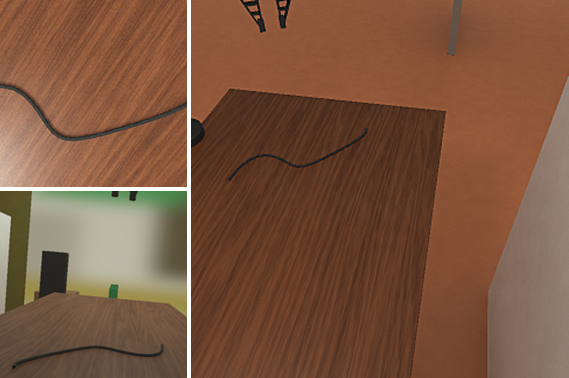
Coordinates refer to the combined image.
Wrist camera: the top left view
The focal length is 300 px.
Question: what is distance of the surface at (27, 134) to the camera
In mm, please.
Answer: 362mm, roughly.

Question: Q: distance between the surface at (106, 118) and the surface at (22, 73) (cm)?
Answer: Straight line: 11.4cm.

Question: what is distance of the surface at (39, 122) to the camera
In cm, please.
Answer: Estimated at 36.1cm.

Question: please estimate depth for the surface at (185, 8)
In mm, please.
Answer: The surface at (185, 8) sits about 354mm away.

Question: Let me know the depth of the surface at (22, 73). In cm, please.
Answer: About 35.0cm.

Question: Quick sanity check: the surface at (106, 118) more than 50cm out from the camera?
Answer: No

